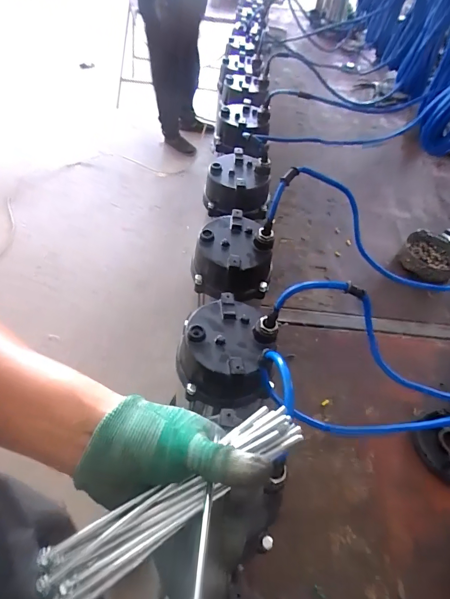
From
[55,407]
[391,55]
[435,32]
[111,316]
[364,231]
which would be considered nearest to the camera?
[55,407]

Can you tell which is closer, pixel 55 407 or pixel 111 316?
pixel 55 407

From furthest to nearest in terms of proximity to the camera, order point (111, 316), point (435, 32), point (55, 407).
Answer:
point (111, 316)
point (435, 32)
point (55, 407)

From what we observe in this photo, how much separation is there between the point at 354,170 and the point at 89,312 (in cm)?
129.6

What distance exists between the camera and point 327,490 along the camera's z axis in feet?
1.914

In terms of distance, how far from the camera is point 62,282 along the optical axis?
181.6 centimetres

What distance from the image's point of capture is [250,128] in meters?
0.744

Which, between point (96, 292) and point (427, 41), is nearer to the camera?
point (427, 41)

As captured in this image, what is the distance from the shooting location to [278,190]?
487 mm

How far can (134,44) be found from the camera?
232.1 centimetres

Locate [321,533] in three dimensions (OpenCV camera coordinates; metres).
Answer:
(0.143, 0.346, 0.555)

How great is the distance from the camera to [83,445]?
0.914 ft

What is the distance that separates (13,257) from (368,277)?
67.93 inches

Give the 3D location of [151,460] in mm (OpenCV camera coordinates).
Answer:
(-50, 111, 257)

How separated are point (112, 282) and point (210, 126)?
1335mm

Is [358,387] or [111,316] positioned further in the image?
[111,316]

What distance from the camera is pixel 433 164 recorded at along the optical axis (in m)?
1.159

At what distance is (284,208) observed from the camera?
102.2 centimetres

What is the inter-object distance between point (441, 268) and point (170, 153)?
6.380ft

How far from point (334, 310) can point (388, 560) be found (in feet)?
1.434

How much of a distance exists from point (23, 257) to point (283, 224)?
1.463 metres

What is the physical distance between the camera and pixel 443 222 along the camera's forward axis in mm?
956

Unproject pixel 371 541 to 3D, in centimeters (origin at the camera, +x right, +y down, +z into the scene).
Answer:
(21.0, 34.6, 53.7)
